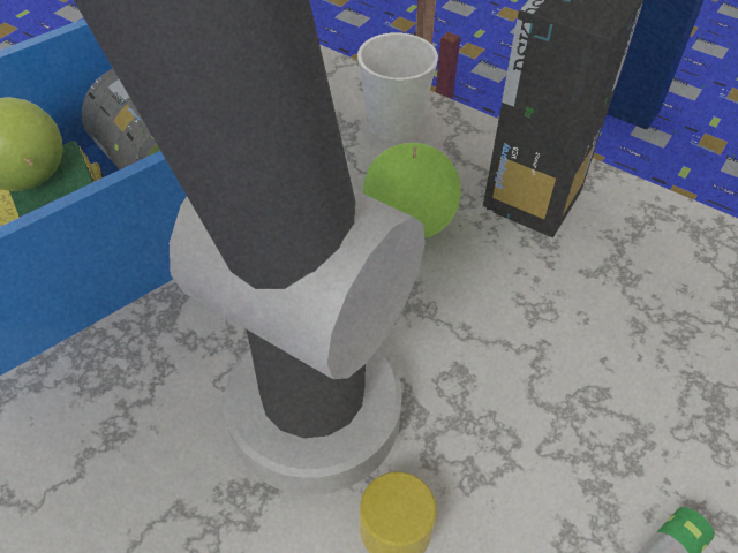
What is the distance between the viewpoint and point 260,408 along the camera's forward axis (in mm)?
496

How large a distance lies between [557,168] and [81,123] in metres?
0.430

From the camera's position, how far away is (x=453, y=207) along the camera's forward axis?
60.4 cm

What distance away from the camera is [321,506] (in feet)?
1.606

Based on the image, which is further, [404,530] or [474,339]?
[474,339]

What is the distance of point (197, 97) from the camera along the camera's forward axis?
234mm

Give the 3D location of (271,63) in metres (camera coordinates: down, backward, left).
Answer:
(-0.068, -0.236, 0.031)

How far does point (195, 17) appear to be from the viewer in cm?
20.8

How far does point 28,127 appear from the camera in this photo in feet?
1.752

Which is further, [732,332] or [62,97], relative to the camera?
[62,97]

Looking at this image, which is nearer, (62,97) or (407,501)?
(407,501)

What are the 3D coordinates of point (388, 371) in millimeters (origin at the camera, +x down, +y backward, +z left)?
(66, -515, -13)

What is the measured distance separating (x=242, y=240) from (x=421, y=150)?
0.314m

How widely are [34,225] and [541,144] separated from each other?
373 millimetres

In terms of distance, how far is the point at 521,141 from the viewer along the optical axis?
0.588 metres

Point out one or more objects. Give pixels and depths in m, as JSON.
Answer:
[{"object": "box", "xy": [555, 106], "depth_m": 0.549}, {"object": "cup", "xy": [393, 95], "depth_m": 0.667}, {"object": "cylinder", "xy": [397, 514], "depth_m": 0.448}]

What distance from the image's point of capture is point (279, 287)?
0.350m

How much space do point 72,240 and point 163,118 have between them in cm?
30.2
